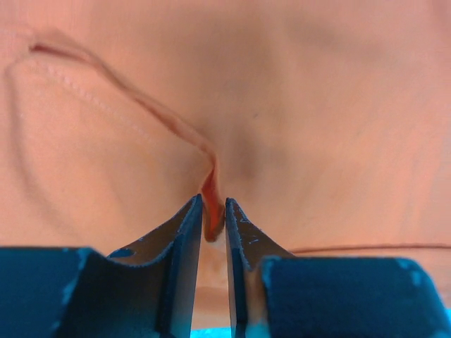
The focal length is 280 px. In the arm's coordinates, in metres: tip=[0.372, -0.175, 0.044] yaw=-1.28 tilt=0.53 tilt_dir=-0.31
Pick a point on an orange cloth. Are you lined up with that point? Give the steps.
Orange cloth: at (313, 102)
Spot straight below the gripper: (200, 177)
Offset right in the image ≈ 0.075 m
Offset up in the image ≈ 0.044 m
Image right, in the arm's axes = (cos(yaw), sin(yaw)) = (cos(-1.28), sin(-1.28)) = (0.287, -0.958)
Image up, in the arm's axes = (-sin(yaw), cos(yaw)) = (0.958, 0.287)
Move = offset right * image right + offset up * image up = 0.075 * (0.287, -0.958) + 0.044 * (0.958, 0.287) = (0.064, -0.059) m
Target = tip + move = (0.372, -0.175) + (0.064, -0.059) = (0.436, -0.234) m
Distance to move = sqrt(0.064^2 + (-0.059)^2) = 0.087 m
Lined up (within 0.02 m)? 0.087 >= 0.02, so no
